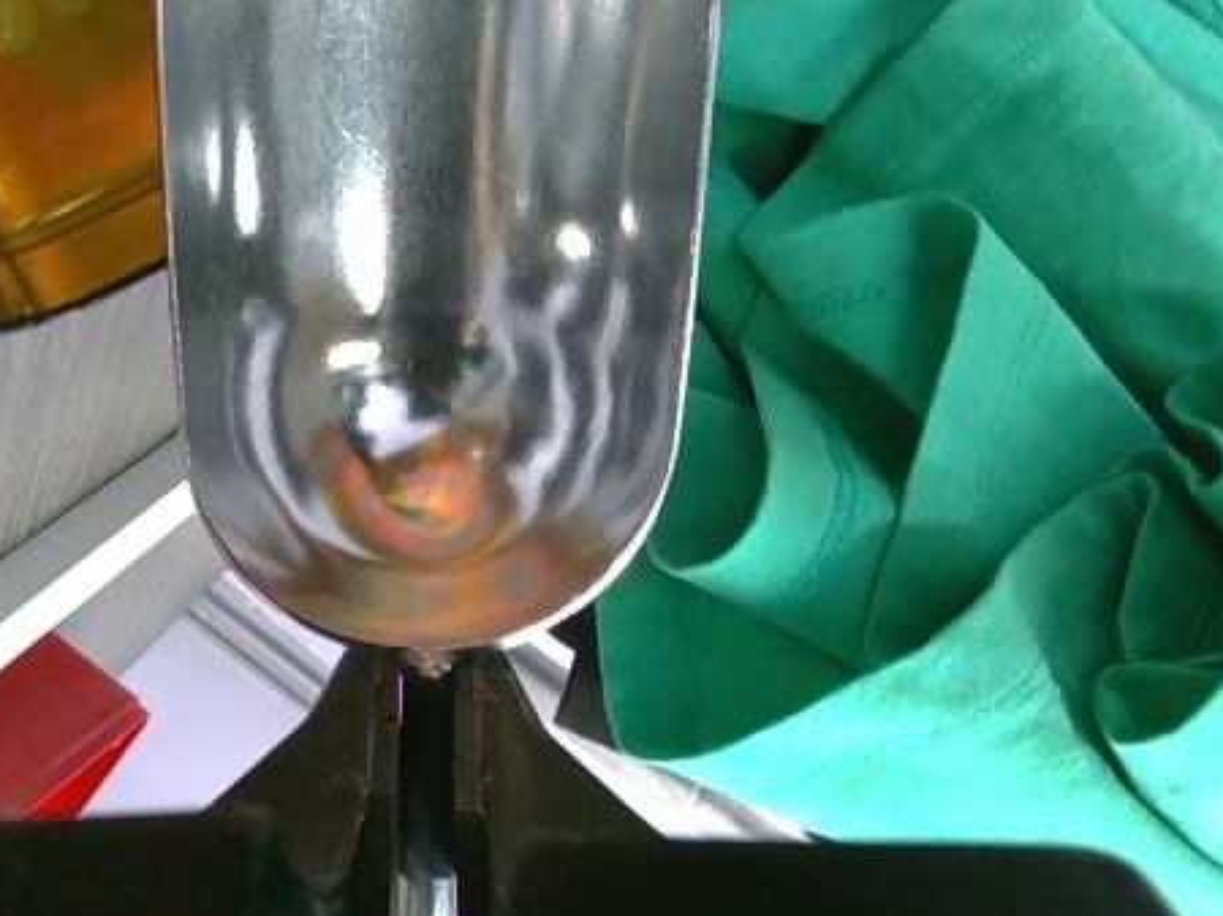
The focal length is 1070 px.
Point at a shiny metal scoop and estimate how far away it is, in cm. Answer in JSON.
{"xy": [436, 69], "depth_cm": 9.3}
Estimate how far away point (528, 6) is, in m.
0.09
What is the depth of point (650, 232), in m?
0.10
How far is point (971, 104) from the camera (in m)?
0.23
